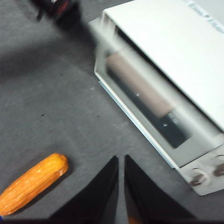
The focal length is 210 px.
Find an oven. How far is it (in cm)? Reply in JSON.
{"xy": [177, 51], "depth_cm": 35.5}
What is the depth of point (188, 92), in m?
0.31
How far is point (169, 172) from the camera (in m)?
0.46
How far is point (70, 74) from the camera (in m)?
0.53
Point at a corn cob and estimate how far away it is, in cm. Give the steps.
Location: (30, 183)
Opposite edges: (22, 175), (38, 195)
Size in the image = sqrt((38 - 22)^2 + (195 - 175)^2) = 26 px
Real size: about 4.3 cm
Depth = focal length * real size / size in the image = 210 * 4.3 / 26 = 34.7 cm
